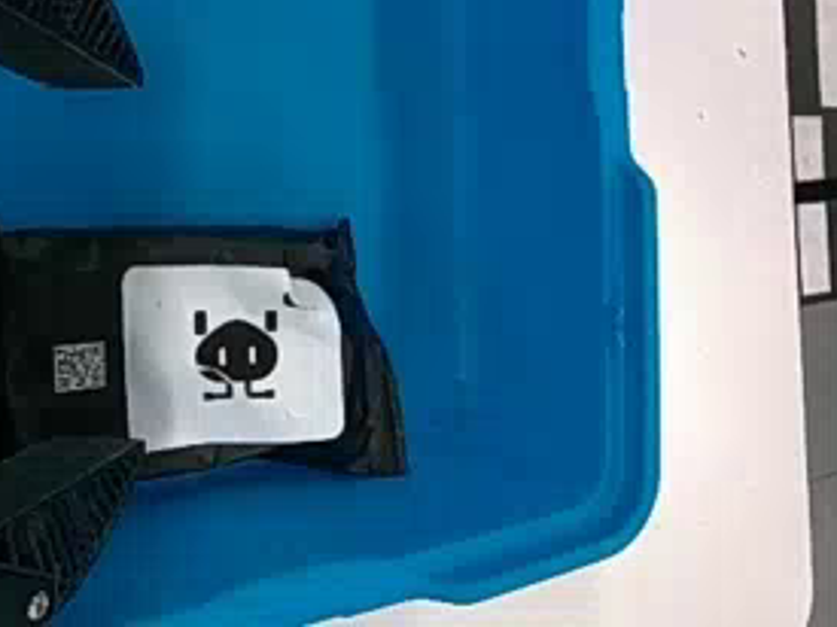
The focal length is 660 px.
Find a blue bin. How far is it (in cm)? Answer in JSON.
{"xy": [375, 31], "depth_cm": 25.6}
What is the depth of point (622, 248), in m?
0.212
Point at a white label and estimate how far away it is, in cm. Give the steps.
Location: (232, 330)
Endpoints: (125, 361), (338, 351)
Size in pixels = √((338 − 125)² + (361 − 351)²) = 213 px
Physical size ≈ 6.4 cm
Depth = focal length × physical size / size in pixels = 660 × 6.4 / 213 = 19.8 cm
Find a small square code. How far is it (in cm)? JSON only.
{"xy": [80, 360], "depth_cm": 18.9}
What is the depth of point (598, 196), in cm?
21.3
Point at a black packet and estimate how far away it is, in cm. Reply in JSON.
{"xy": [38, 275], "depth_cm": 18.5}
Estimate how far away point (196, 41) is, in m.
0.227
